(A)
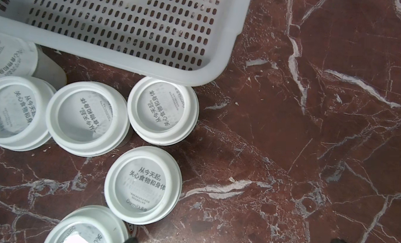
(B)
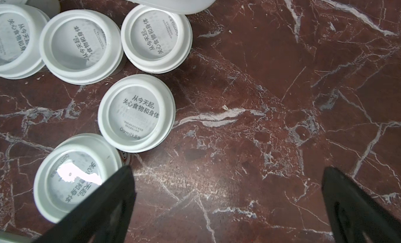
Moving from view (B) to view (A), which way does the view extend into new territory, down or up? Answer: Up.
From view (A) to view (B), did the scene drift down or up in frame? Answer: Up.
